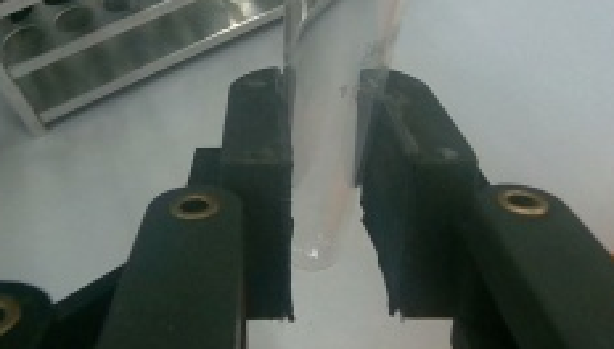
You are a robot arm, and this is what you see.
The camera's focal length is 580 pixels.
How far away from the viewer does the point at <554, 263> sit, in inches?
Roughly 2.6 in
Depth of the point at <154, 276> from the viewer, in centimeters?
Roughly 6.2 cm
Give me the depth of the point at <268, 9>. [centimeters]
Roughly 28.6 cm
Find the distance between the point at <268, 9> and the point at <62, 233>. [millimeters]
Roughly 145 mm
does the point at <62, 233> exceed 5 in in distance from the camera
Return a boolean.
True
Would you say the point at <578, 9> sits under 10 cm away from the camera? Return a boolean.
False
